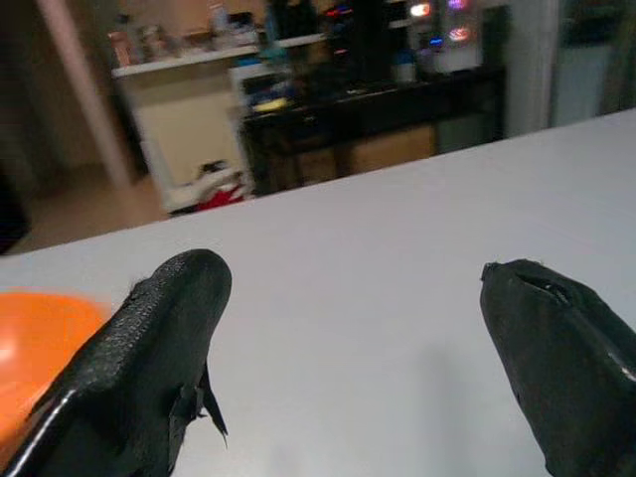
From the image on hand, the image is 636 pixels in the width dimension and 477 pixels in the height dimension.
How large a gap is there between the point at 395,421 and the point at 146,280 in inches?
7.72

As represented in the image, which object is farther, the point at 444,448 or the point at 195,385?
the point at 444,448

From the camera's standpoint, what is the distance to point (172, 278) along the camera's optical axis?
0.077 meters

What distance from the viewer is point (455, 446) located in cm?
20.8

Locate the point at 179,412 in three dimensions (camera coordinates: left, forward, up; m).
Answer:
(0.025, 0.072, -0.031)

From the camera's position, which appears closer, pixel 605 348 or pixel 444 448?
pixel 605 348

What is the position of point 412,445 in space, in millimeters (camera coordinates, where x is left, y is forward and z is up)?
(-48, 215, -110)

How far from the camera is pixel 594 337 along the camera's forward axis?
0.217ft

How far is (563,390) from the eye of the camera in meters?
0.071

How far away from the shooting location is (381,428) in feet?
0.753

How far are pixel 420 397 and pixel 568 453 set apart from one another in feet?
0.603

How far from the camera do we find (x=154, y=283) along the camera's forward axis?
75 millimetres

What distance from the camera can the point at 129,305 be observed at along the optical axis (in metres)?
0.071

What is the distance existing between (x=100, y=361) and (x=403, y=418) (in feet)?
0.681

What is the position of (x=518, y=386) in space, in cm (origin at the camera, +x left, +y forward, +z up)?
(-4.1, 8.4, -3.1)

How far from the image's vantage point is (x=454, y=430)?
21.7 cm

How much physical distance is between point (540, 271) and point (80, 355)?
3.35 inches

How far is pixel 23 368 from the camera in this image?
1.026 feet

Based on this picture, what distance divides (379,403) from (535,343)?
0.185 metres
